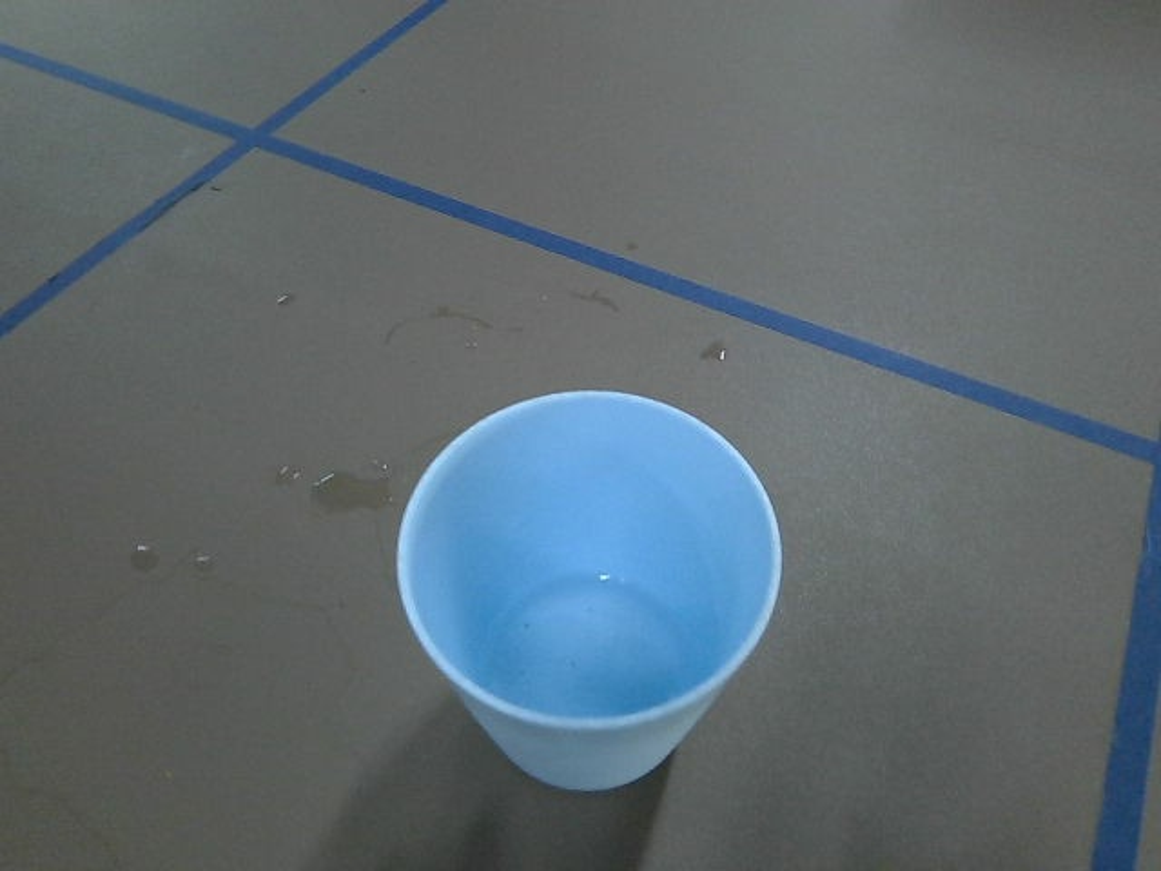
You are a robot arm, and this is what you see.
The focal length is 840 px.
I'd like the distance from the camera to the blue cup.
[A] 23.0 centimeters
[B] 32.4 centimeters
A
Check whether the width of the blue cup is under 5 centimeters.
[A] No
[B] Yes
A
